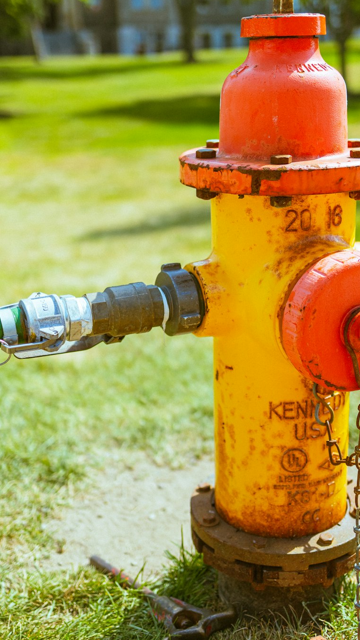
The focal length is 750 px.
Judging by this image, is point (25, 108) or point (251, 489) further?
point (25, 108)

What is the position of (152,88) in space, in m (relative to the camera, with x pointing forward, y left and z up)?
(20.53, 0.75, 6.42)

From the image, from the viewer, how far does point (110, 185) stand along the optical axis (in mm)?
9006

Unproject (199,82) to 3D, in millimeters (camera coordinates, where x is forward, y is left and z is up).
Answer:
(21297, -566, 6844)

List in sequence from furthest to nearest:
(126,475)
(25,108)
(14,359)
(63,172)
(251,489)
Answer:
(25,108) → (63,172) → (14,359) → (126,475) → (251,489)

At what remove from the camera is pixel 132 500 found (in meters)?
2.67

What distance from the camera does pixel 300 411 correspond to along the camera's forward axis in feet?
5.95

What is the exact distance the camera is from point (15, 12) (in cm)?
2463

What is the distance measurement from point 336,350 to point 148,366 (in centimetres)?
219

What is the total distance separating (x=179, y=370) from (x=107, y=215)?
3.91 m

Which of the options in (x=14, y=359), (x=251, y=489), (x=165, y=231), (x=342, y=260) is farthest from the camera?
(x=165, y=231)

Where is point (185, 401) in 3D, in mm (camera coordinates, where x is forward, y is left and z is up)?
(3319, -24, -359)

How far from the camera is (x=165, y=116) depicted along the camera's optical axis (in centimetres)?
1539

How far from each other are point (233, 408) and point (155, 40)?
41291 millimetres

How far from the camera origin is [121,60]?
31.3 m

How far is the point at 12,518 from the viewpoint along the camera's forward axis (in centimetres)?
253

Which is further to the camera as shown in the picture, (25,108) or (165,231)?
(25,108)

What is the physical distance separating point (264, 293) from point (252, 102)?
0.43 m

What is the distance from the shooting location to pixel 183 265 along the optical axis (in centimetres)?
539

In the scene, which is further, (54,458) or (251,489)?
(54,458)

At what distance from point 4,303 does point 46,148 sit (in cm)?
772

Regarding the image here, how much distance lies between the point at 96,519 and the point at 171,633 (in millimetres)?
725

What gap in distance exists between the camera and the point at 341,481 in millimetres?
1951
